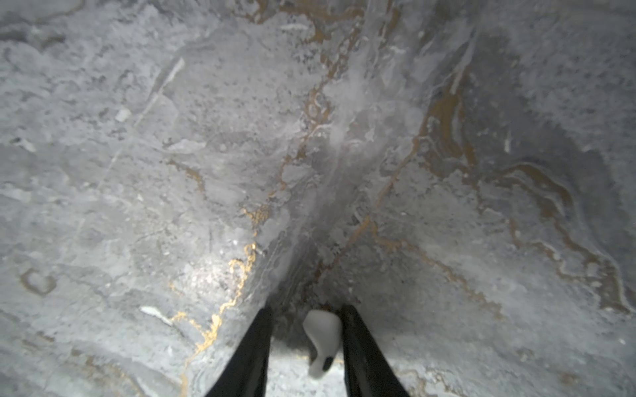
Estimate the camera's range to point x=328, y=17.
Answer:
3 in.
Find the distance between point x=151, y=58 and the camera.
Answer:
Maybe 3 in.
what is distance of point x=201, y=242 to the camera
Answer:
That's 4 in.
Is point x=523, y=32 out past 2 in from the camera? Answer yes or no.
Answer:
yes
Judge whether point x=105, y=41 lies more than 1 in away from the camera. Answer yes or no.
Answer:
yes
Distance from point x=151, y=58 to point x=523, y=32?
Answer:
I'd say 5 in.
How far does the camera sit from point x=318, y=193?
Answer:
It's about 4 in away.
